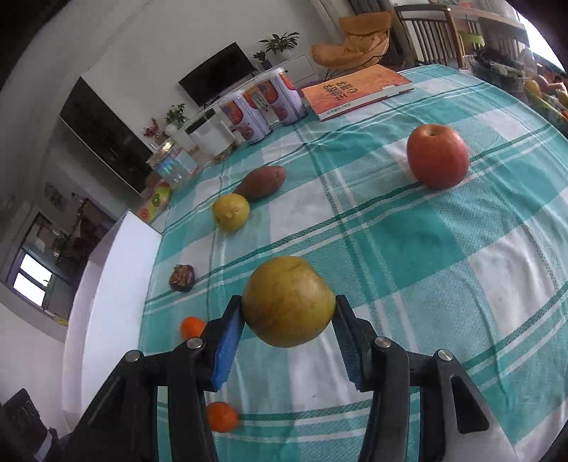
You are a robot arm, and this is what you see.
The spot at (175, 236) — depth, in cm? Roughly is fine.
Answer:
About 39 centimetres.
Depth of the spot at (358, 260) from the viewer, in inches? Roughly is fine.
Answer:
About 7 inches.
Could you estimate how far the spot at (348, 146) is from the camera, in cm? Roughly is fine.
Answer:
About 28 centimetres.
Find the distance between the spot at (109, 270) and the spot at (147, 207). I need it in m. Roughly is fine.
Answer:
About 0.27 metres.
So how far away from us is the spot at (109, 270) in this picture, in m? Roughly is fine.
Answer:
About 0.28 metres.
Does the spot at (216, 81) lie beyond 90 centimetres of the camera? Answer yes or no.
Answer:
Yes.
